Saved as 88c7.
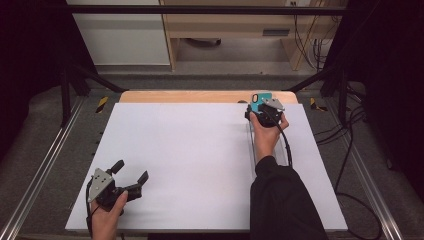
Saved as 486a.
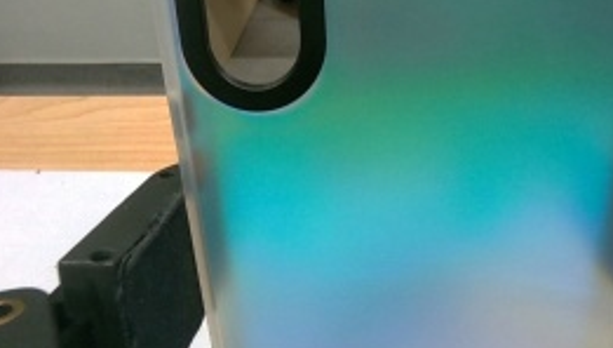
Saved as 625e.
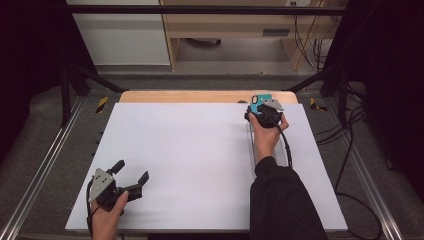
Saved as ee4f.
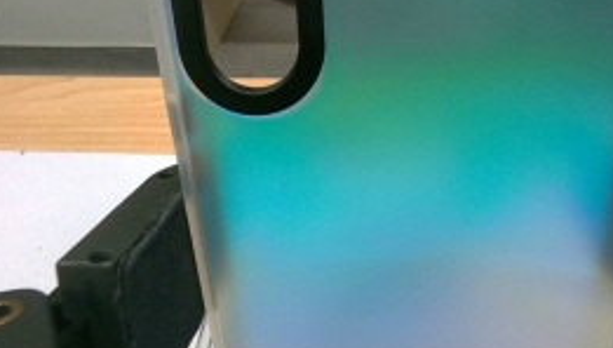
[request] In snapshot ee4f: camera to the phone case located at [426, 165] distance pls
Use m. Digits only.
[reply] 0.068
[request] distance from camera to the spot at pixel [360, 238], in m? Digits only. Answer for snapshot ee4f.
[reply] 0.075
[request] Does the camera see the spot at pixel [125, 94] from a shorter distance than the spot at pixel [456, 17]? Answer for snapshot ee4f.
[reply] Nope
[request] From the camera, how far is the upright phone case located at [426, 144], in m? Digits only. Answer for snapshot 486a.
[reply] 0.065
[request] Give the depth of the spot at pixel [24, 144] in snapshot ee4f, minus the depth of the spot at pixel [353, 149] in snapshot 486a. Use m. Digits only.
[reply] 0.242
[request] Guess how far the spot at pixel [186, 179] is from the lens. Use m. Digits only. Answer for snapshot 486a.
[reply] 0.072
